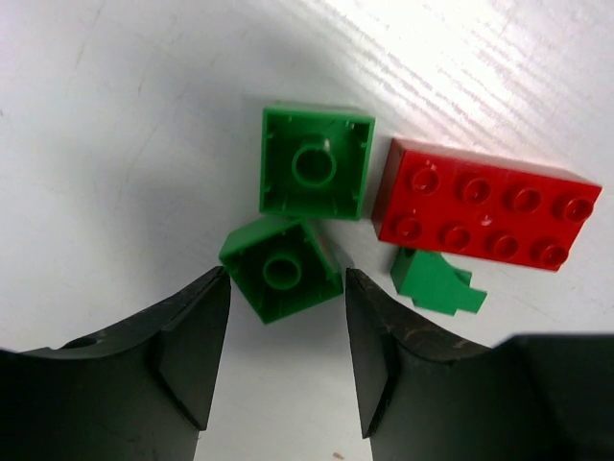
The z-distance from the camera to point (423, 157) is 11.4 cm.
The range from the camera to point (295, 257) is 13.1 cm.
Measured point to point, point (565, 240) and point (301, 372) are 11.9 cm apart.
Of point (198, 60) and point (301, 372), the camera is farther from point (301, 372).
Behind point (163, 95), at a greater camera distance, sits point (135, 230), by 2.2 cm.
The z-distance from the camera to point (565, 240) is 12.2 cm.
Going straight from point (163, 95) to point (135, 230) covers 5.4 cm.
